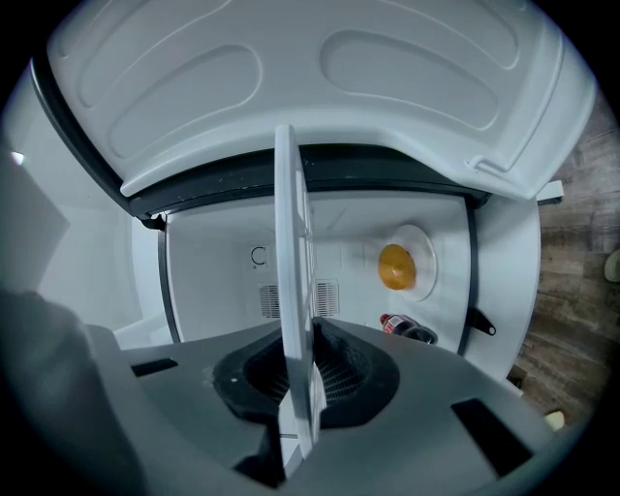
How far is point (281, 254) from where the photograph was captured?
6.7cm

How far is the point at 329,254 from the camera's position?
332 mm

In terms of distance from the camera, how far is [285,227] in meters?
0.067

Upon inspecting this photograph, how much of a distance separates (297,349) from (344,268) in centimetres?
28.3

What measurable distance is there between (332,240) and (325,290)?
0.115 meters

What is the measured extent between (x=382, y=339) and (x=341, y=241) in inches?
10.83

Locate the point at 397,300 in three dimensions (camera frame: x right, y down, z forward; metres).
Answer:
(0.228, 0.143, 0.334)

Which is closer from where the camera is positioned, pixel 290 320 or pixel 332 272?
pixel 290 320

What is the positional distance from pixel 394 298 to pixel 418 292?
8.6cm

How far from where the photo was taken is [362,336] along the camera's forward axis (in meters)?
0.073

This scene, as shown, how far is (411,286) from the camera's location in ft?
0.922

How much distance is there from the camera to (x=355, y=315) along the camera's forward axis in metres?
0.336

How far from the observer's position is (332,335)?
77mm

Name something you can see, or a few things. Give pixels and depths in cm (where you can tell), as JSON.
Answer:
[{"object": "dark bottle", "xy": [406, 330]}, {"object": "shelf", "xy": [291, 252], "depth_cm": 6.7}, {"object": "plate", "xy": [424, 263]}]

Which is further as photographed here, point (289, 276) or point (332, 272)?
point (332, 272)

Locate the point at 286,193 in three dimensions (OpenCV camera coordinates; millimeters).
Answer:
(-11, -25, 67)

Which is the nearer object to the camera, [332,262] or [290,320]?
[290,320]

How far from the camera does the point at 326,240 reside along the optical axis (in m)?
0.329
